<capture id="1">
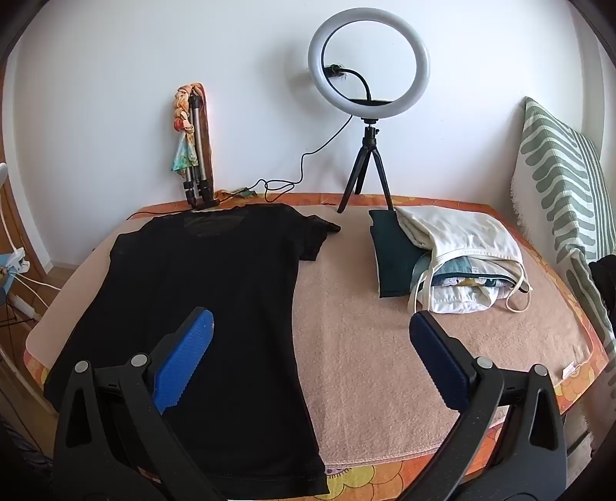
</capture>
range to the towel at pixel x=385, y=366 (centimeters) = 22.9
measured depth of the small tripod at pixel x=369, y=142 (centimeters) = 47.5
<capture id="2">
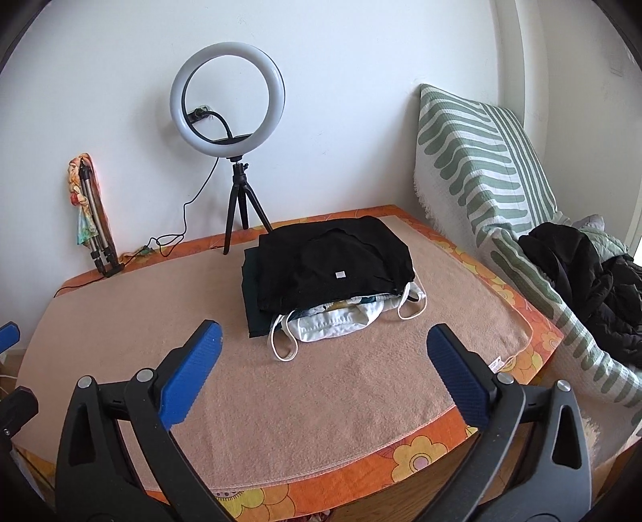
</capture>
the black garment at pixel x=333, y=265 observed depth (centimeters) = 36.0
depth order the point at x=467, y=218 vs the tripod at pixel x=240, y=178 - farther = point at x=467, y=218
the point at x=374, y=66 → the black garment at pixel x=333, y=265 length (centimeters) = 58.4
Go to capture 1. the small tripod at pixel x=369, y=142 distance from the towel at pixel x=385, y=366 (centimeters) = 43.7
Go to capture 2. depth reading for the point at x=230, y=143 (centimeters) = 45.1
